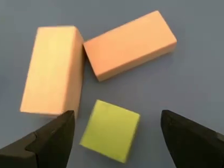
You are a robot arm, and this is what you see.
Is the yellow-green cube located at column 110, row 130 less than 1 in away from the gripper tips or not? yes
